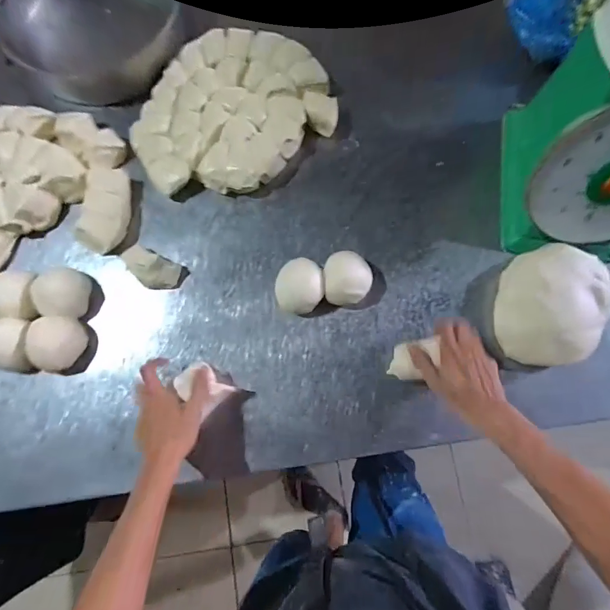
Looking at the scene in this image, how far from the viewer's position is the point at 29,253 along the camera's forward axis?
606 mm

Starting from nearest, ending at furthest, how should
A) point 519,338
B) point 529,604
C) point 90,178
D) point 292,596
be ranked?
1. point 292,596
2. point 519,338
3. point 90,178
4. point 529,604

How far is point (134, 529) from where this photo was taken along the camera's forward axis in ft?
1.289

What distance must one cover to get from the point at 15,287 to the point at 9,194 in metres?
0.147

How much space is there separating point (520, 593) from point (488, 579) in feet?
2.868

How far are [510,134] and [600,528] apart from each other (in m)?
0.531

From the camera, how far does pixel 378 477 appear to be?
71.5cm

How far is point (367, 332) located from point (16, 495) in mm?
560

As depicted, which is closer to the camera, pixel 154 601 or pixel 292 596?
pixel 292 596

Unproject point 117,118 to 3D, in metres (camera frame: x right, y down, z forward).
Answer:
(-0.351, -0.350, 0.704)

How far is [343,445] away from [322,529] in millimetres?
751

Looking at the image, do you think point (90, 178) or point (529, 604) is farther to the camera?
point (529, 604)

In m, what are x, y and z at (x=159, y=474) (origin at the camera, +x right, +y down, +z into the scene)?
(-0.168, 0.196, 0.434)

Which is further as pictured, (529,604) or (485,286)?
(529,604)

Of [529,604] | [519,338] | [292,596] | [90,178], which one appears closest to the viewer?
[292,596]

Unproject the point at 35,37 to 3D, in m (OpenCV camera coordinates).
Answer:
(-0.489, -0.484, 0.679)

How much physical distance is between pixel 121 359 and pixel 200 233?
228mm

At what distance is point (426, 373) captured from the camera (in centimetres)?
50.6

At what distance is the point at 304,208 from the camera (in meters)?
0.625

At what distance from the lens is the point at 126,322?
0.584 meters

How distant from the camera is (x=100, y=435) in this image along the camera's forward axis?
546mm

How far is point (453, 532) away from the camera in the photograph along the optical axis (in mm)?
1289

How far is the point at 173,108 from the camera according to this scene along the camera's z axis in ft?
2.019
